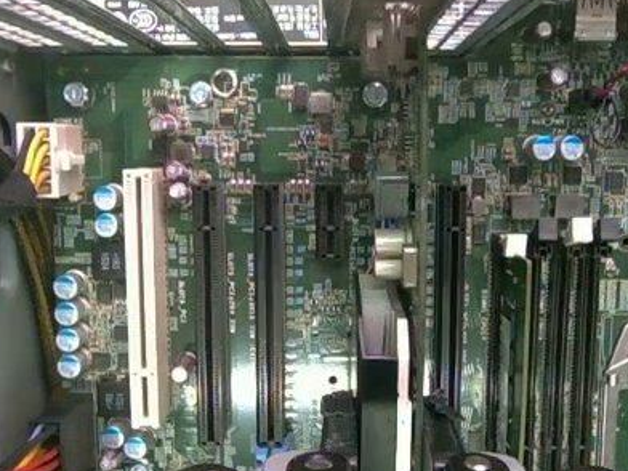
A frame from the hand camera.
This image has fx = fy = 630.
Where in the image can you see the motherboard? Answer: 295,242
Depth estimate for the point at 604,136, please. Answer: Roughly 20.8 cm.
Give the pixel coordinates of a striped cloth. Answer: No striped cloth in view, so I can't say.
